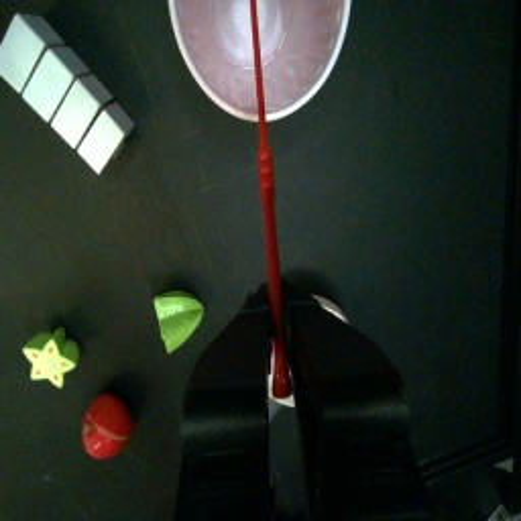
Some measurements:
[request] Is the red ball's width bigger than 0.1 meters? Answer yes or no.
[reply] No.
